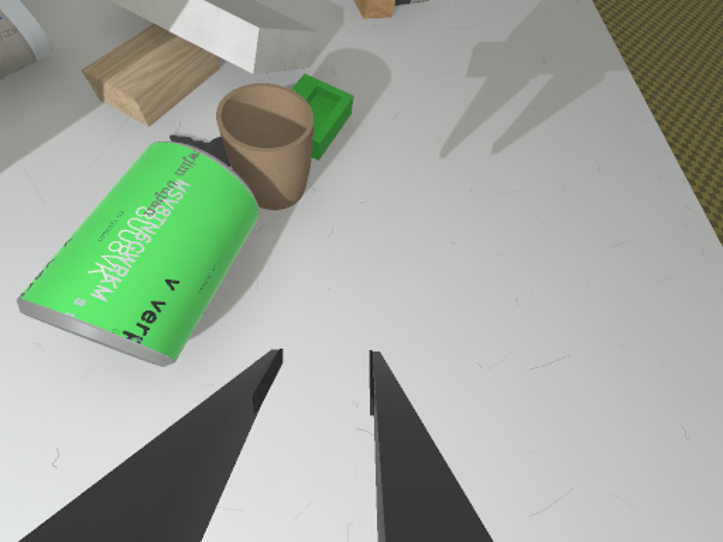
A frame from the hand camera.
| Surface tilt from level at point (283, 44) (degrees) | 90 |
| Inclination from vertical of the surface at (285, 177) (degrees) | 2 |
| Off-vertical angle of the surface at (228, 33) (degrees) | 26 |
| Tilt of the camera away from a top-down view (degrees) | 26 |
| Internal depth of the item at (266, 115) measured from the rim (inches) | 2.5 |
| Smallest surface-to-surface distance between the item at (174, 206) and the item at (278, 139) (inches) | 0.5 |
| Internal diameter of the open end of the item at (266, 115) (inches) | 2.1 |
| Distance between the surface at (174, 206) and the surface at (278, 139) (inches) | 4.6 |
